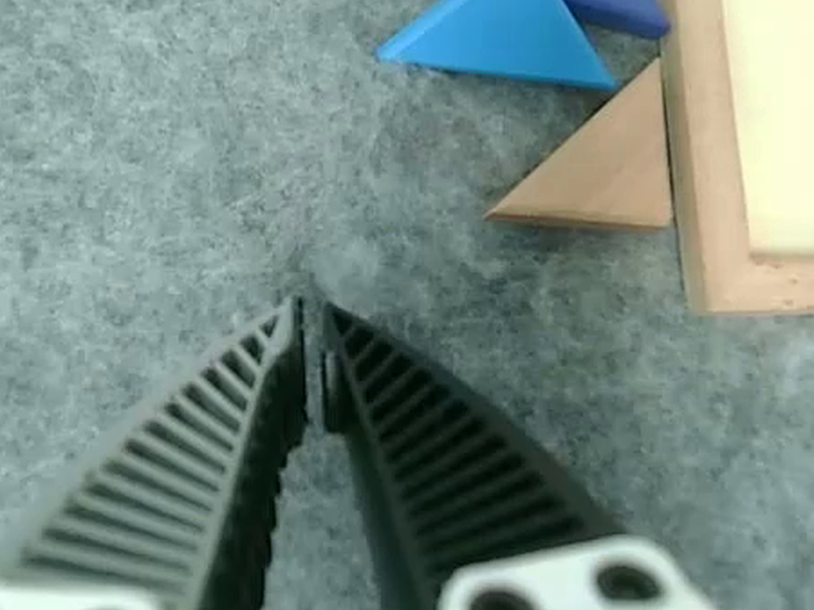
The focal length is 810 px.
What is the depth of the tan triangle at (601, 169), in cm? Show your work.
True size ~ 2.4 cm
Endpoints: (570, 135), (655, 228)
Size in pixels = sqrt((655 - 570)**2 + (228 - 135)**2) = 126 px
Distance from the camera = focal length * true size / size in pixels = 810 * 2.4 / 126 = 15.4 cm
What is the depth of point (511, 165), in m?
0.15
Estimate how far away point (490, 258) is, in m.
0.15
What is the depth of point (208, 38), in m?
0.15
